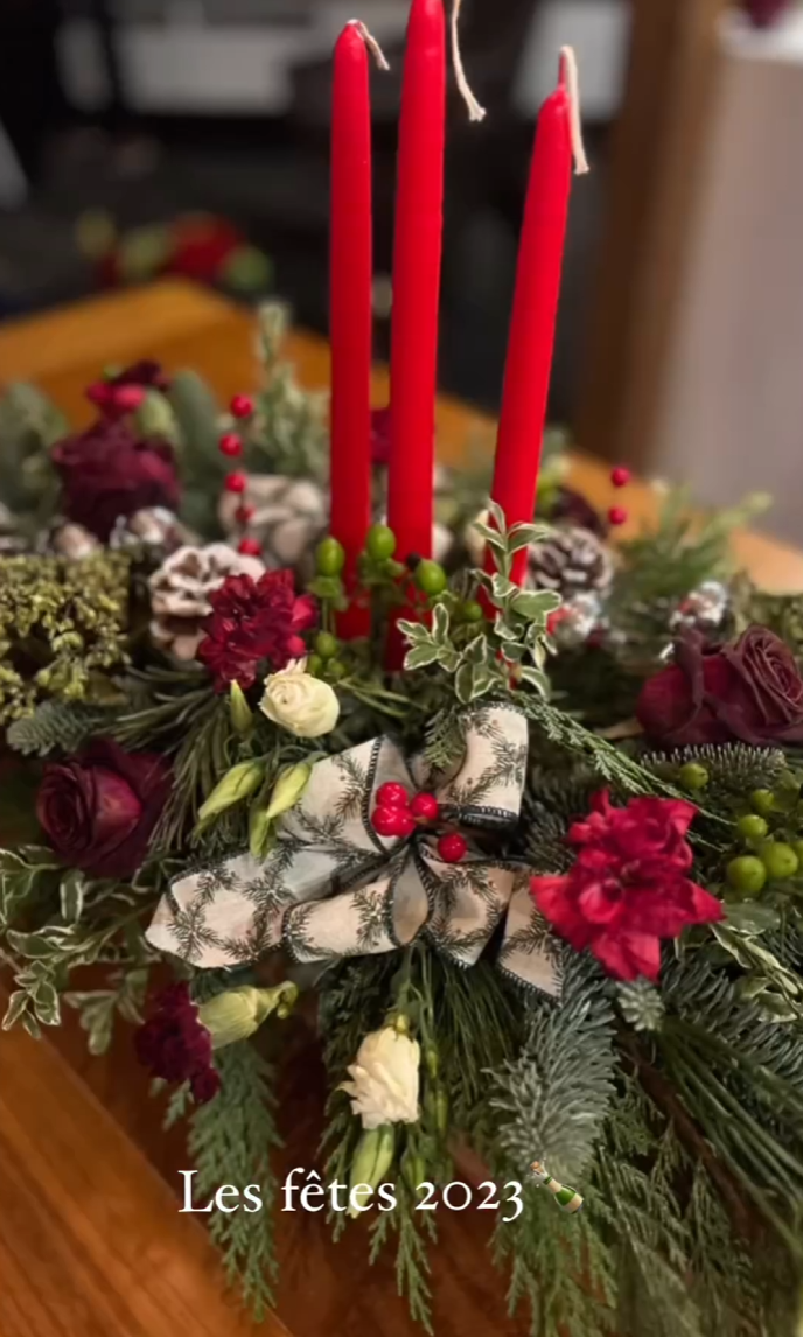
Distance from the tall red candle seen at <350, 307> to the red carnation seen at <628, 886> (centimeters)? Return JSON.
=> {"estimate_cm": 23.5}
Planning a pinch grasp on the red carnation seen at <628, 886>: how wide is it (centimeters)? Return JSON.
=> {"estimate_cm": 6.0}
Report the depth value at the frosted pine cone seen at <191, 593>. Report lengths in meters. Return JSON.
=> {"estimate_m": 0.675}
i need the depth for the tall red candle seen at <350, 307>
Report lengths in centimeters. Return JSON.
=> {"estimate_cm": 63.1}
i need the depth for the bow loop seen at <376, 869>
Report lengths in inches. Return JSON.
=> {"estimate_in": 25.5}
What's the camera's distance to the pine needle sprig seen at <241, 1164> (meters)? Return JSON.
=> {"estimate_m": 0.626}
